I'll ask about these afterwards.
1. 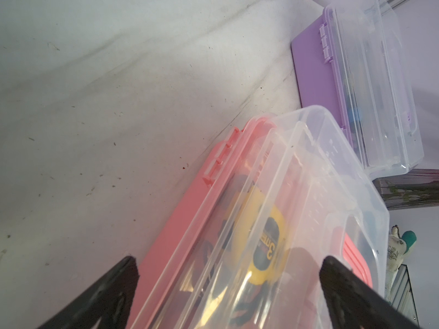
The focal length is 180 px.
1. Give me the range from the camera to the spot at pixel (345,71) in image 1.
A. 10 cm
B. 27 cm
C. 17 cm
B
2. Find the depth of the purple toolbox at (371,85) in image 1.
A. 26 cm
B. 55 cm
A
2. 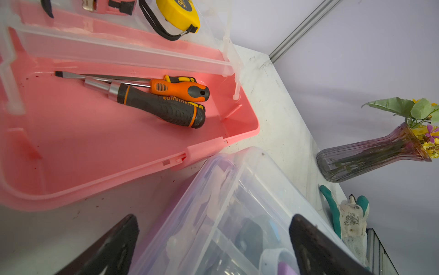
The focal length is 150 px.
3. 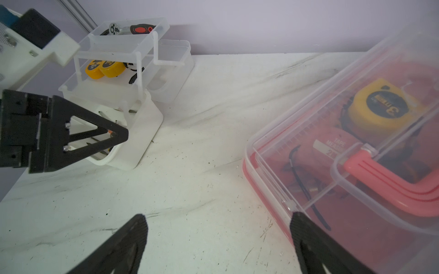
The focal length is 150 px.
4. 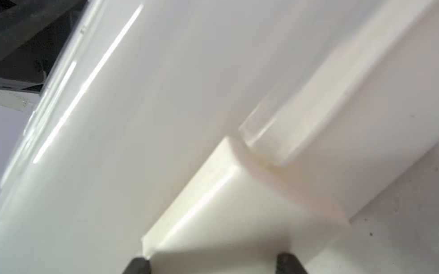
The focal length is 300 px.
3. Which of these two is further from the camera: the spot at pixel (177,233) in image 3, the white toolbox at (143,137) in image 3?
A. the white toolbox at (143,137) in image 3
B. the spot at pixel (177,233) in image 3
A
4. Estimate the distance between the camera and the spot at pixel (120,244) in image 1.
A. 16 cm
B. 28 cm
A
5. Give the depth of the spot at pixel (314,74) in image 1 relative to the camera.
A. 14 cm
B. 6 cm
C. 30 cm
C
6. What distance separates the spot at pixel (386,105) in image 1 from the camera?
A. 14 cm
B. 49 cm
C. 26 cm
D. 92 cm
C
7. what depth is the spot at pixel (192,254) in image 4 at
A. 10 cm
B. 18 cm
A
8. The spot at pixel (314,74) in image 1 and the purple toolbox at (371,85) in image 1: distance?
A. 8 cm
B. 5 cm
A
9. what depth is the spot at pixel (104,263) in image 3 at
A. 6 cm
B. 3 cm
A
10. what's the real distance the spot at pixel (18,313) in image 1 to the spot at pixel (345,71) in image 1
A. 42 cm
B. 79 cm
A
